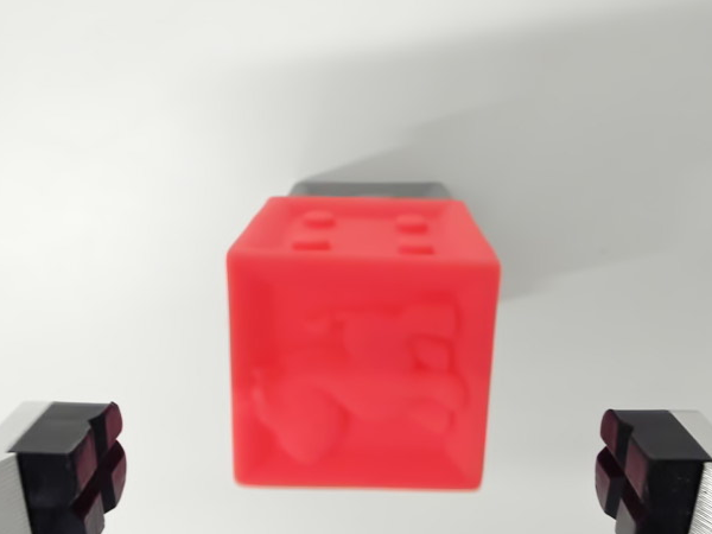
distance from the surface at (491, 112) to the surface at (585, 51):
4 centimeters
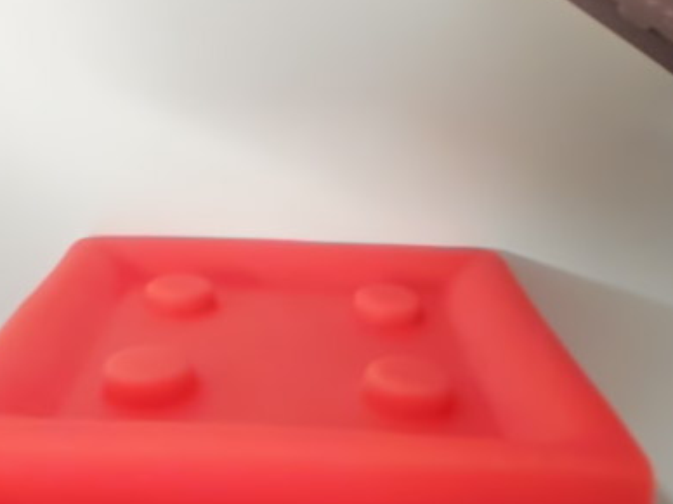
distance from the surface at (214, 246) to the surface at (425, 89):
3 centimeters
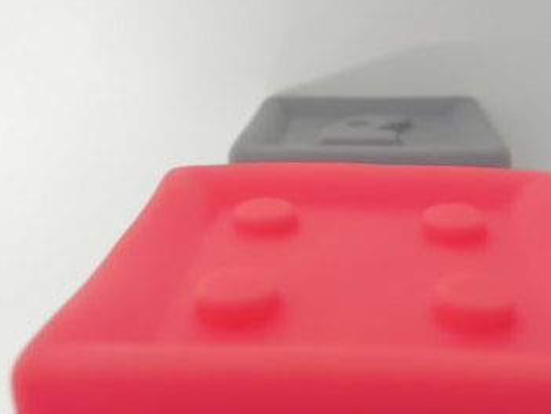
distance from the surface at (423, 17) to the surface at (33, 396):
15 centimeters
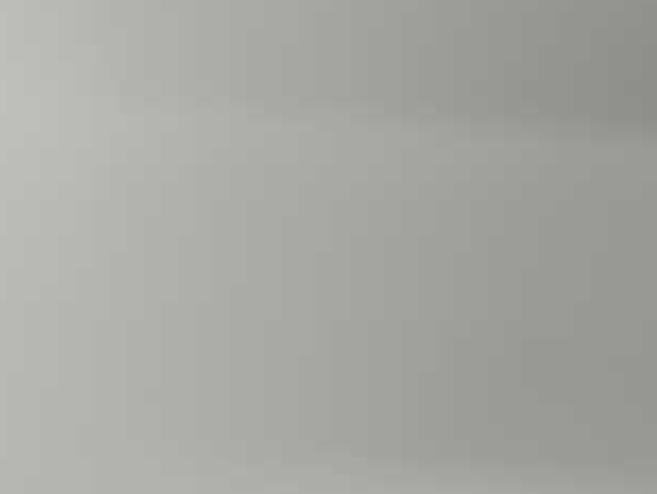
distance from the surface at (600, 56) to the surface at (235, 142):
13 centimeters
